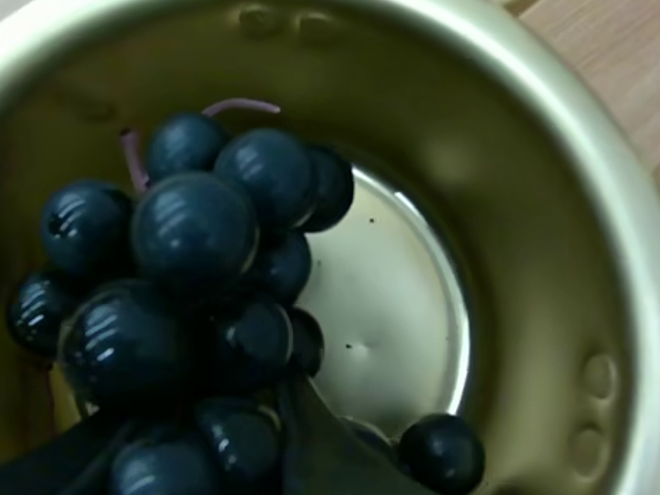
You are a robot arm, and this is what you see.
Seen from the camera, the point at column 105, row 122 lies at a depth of 14 cm.
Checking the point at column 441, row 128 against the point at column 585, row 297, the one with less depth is the point at column 585, row 297.
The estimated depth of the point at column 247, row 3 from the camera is 12 cm.
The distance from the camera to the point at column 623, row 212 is 10 cm.
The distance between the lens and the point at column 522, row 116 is 11 cm.
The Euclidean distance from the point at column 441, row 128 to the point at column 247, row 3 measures 6 cm.
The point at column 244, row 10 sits 12 cm from the camera.
